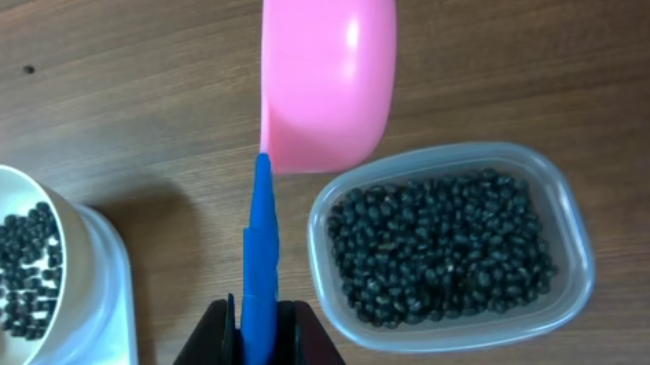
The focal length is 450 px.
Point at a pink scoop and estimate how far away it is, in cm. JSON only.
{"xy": [330, 4], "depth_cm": 10.7}
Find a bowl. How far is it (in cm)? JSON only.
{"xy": [489, 330], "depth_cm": 25.6}
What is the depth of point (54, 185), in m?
0.451
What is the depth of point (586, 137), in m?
0.331
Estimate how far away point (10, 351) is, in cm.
36.7
